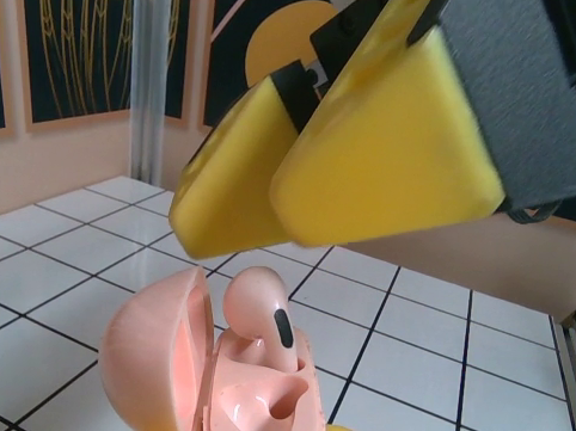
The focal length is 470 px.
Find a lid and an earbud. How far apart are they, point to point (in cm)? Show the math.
Lid: at (154, 355), depth ≈ 7.4 cm
Earbud: at (256, 311), depth ≈ 9.1 cm
Difference across the image ≈ 1.7 cm
Depth difference = 9.1 - 7.4 = 1.7 cm
Straight-line distance = √(difference across the image² + depth difference²) = √(1.7² + 1.7²) = 2.4 cm
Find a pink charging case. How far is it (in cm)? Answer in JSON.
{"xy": [176, 391], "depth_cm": 7.3}
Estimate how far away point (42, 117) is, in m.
0.64
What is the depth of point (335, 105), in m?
0.09
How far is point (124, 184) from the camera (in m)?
0.80
